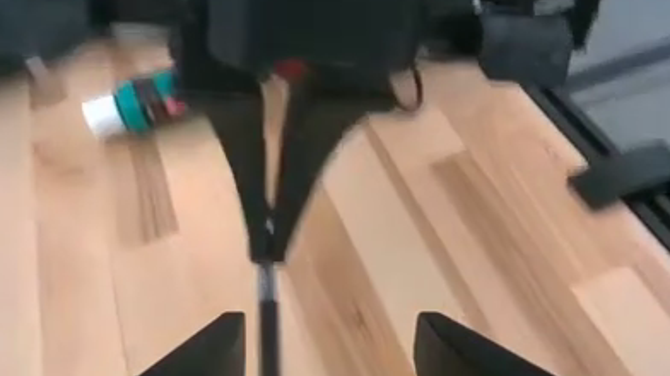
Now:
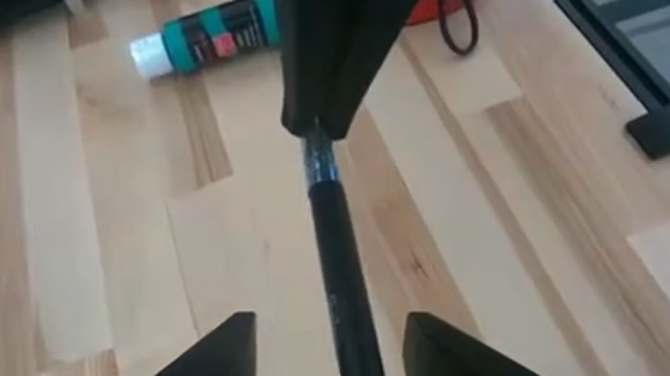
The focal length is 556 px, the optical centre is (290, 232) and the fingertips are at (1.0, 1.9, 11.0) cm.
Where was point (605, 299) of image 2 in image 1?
[549, 350]
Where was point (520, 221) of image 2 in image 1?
[463, 272]
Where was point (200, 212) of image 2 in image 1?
[144, 268]
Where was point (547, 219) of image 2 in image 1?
[490, 270]
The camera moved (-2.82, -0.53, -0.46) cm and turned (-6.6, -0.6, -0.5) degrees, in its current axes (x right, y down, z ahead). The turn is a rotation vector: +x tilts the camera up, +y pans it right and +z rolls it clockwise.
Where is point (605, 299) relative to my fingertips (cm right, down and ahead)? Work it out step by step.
Match in image 1: (549, 350)
Lens distortion: small
With the camera's turn undone = (549, 350) rotated by (6.6, 0.6, 0.5) degrees = (551, 287)
Shift in x = 551 - 605 = -54 px
Pixels from centre = 551 - 290 = 261 px
Depth = (focal length * move right - pixels from centre * move ahead) / shift = (556 * (-2.82) - 261 * (-0.46)) / (-54) = (-1567.92 - (-120.06)) / (-54) = -1447.86 / (-54) = 26.8 cm
Right of the camera ≈ 15.3 cm
Down from the camera ≈ 3.3 cm
Offset = (right, down, depth) - fingertips = (15.3, 3.3, 26.8) - (1.0, 1.9, 11.0) = (14.3, 1.4, 15.8) cm
Is that point where the fingertips would close? no
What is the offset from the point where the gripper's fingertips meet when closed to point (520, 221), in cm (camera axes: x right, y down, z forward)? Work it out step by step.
Match in image 1: (463, 272)
Lens distortion: small
With the camera's turn undone = (463, 272) rotated by (6.6, 0.6, 0.5) degrees = (469, 209)
Shift in x = 469 - 520 = -51 px
Pixels from centre = 469 - 290 = 179 px
Depth = (focal length * move right - pixels from centre * move ahead) / shift = (556 * (-2.82) - 179 * (-0.46)) / (-51) = (-1567.92 - (-82.34)) / (-51) = -1485.58 / (-51) = 29.1 cm
Right of the camera = (x - centre x) * depth / focal length = (520 - 290) * 29.1 / 556 = 12.0 cm
Down from the camera = (y - centre y) * depth / focal length = (221 - 232) * 29.1 / 556 = -0.6 cm
Offset = (right, down, depth) - fingertips = (12.0, -0.6, 29.1) - (1.0, 1.9, 11.0) = (11.0, -2.5, 18.1) cm
Is that point where the fingertips would close? no
